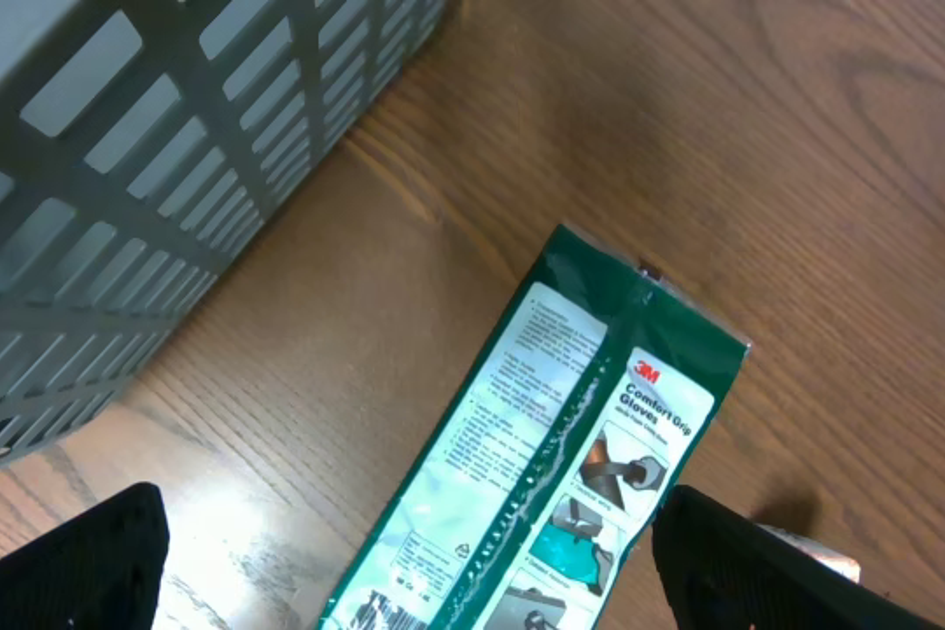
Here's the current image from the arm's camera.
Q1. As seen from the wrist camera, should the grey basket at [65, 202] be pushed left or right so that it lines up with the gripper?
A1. right

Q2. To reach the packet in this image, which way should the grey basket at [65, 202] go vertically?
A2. down

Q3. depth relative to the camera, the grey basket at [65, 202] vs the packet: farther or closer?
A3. closer

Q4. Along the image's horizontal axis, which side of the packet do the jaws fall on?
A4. left

